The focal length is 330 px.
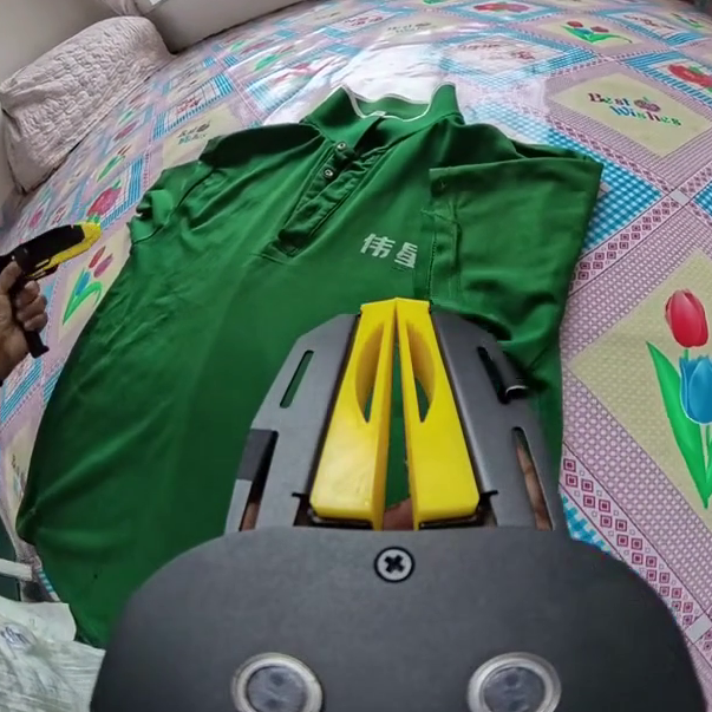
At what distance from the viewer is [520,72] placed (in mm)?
327

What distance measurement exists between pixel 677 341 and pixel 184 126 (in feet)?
3.00

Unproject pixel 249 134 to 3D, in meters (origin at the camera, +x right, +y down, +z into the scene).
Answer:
(-0.159, -0.300, 0.387)

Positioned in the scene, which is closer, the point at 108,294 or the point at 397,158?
the point at 397,158

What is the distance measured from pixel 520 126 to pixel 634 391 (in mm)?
309

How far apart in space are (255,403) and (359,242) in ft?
0.52

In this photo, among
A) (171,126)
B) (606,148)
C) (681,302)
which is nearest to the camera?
(681,302)

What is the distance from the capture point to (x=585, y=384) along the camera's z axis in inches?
7.32

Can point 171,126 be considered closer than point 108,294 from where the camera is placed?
No

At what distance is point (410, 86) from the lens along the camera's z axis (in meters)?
0.38

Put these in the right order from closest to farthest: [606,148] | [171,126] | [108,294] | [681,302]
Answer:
1. [681,302]
2. [606,148]
3. [108,294]
4. [171,126]

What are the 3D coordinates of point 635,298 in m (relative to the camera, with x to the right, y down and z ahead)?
(0.206, -0.037, 0.186)

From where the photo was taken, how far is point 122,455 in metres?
0.29

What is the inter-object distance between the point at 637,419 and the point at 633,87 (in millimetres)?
471

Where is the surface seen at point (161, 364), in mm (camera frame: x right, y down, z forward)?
(-196, 13, 308)

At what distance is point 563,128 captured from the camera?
265 millimetres

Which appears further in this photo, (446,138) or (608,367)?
(446,138)

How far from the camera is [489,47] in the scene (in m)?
0.38

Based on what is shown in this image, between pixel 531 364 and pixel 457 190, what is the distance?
0.17 meters

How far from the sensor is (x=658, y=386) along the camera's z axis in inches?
6.44

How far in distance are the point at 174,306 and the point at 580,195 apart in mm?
413

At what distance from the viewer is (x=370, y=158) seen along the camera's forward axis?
322mm

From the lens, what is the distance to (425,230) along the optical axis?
264 mm
